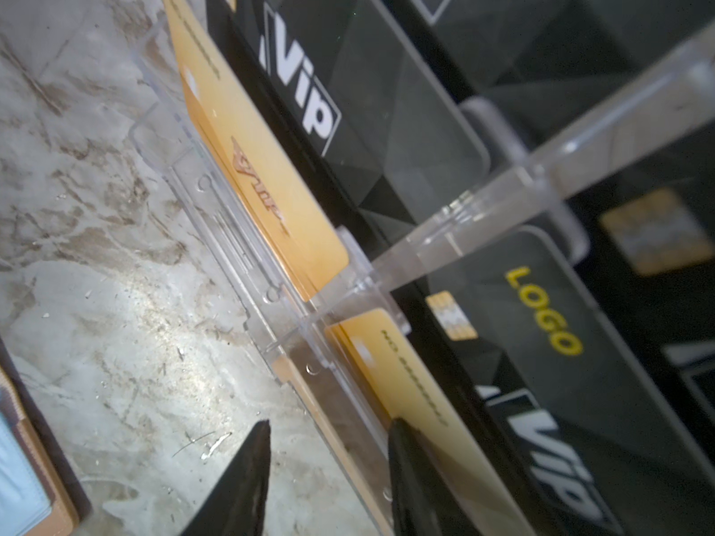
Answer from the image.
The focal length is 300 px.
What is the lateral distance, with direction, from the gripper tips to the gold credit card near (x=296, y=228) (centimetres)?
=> About 1.0 cm left, I think.
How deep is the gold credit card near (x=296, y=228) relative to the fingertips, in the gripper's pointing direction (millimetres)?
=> Around 18 mm to go.
